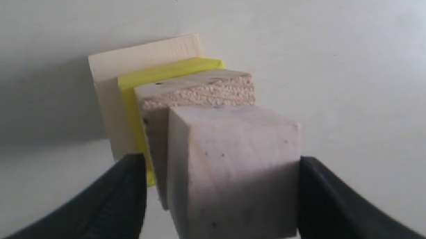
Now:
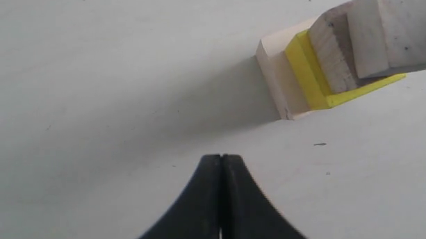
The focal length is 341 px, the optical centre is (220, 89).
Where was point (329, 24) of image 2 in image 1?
[143, 120]
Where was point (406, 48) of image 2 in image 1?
[214, 224]
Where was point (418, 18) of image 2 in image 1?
[240, 181]
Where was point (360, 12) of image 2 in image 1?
[176, 132]
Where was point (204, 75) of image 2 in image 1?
[16, 70]
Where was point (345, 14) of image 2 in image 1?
[166, 109]
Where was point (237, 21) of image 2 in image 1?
[75, 6]
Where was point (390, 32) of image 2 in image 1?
[198, 199]
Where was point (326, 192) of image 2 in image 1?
[153, 222]
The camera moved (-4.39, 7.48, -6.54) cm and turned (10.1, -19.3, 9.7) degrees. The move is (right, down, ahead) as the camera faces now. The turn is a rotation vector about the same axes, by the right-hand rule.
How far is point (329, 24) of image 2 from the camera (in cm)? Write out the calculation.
In image 1: (143, 120)
Lens distortion: small
Without the rotation = (143, 120) rotated by (-10.1, 19.3, -9.7) degrees = (270, 185)
Parallax in y = 185 − 24 = 161 px
Pixels from centre = 185 − 89 = 96 px
Depth = (focal length × move down − pixels from centre × move ahead) / parallax = (341 × 7.48 − 96 × (-6.54)) / 161 = (2550.68 − (-627.84)) / 161 = 3178.52 / 161 = 19.7 cm
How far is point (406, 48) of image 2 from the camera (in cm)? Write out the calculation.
In image 1: (214, 224)
Lens distortion: small
Without the rotation = (214, 224) rotated by (-10.1, 19.3, -9.7) degrees = (371, 301)
Parallax in y = 301 − 48 = 253 px
Pixels from centre = 301 − 89 = 212 px
Depth = (focal length × move down − pixels from centre × move ahead) / parallax = (341 × 7.48 − 212 × (-6.54)) / 253 = (2550.68 − (-1386.48)) / 253 = 3937.16 / 253 = 15.6 cm
